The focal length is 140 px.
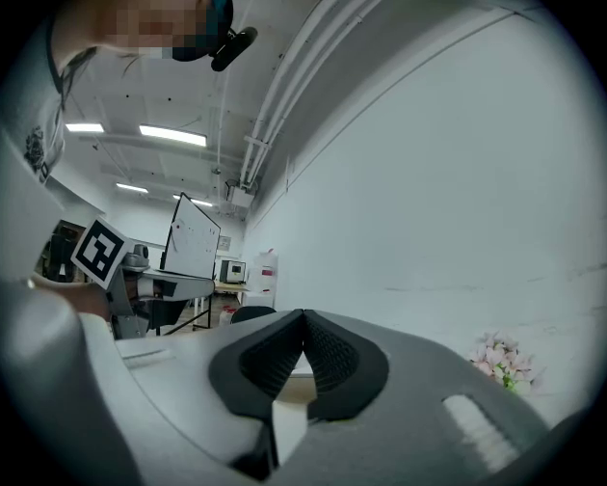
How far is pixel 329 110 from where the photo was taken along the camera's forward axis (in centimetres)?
112.8

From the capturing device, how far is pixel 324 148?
1.098m

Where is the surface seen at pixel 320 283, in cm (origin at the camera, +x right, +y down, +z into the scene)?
(10.2, 24.8, 86.3)

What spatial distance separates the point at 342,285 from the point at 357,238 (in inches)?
9.76

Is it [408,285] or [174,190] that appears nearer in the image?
[408,285]

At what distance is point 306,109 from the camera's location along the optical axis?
1.666 m

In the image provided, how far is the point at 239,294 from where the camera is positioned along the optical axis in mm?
3921

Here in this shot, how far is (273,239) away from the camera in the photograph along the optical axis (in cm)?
185.0

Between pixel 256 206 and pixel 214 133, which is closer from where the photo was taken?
pixel 214 133

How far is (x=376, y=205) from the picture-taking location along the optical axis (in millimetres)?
609

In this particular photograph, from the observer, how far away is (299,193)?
1376mm

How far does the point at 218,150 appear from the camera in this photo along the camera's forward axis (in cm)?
198.3

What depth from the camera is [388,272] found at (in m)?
0.510

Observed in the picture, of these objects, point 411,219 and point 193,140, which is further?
point 193,140

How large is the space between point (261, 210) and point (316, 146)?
1897 millimetres

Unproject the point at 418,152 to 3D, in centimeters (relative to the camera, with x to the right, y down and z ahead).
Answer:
(46.2, -36.0, 43.8)

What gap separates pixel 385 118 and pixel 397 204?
526 millimetres

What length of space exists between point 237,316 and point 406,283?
3.733 ft

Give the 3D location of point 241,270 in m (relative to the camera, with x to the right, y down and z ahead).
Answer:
(-1.247, 0.554, 2.783)

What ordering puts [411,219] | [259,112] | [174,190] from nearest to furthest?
1. [411,219]
2. [259,112]
3. [174,190]

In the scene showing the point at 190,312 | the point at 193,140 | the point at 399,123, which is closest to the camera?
the point at 399,123

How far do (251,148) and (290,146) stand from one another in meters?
0.590

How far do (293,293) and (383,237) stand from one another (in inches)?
32.61
